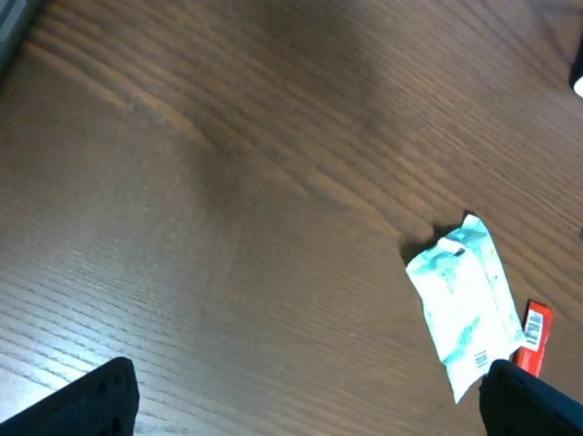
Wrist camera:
Query: Determine the axial distance between the fingertips and the barcode seen at (534, 317). (in millimetres)
Result: 236 mm
Query: Relative to my gripper, is the barcode seen at (534, 317) on the left or the right?
Result: Right
